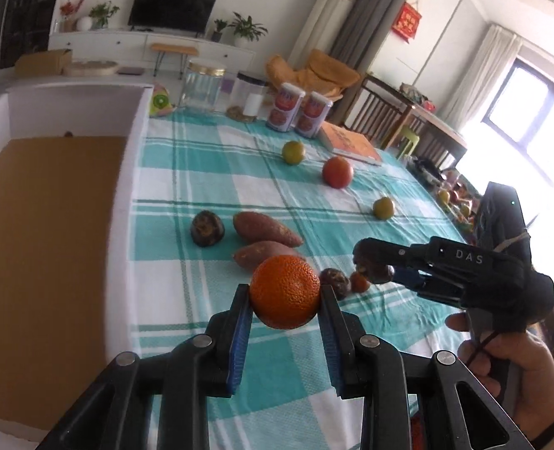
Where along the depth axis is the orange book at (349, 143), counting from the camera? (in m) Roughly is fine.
0.71 metres
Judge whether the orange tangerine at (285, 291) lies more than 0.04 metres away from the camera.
Yes
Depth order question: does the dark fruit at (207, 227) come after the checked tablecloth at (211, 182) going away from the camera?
No
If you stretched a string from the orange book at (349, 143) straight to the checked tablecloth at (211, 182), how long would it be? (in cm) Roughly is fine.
48 centimetres
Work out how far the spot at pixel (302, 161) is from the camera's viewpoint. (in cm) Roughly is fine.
56 centimetres
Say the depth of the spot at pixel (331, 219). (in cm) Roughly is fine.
45 centimetres
